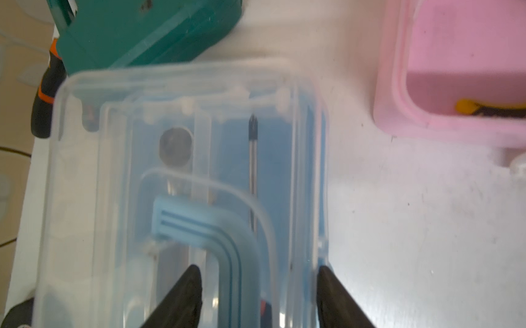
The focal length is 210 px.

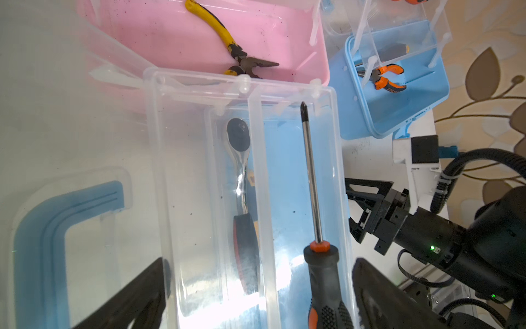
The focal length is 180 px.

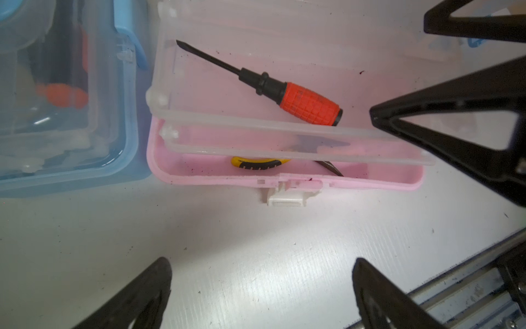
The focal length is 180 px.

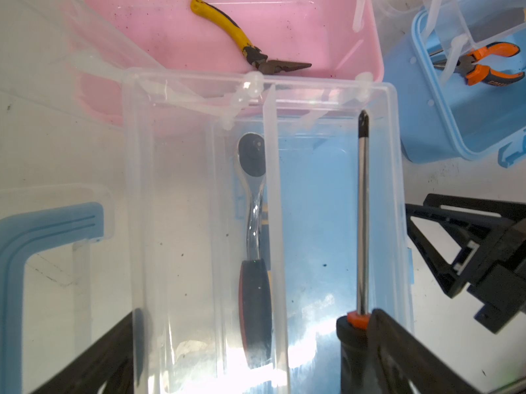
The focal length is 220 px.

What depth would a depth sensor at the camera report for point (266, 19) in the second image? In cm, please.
29.8 centimeters

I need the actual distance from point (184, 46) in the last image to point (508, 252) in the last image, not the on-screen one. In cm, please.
34.1 centimeters

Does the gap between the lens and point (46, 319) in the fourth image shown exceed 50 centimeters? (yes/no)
no

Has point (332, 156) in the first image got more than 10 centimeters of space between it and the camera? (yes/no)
yes

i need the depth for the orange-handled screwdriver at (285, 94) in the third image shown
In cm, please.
15.1 centimeters

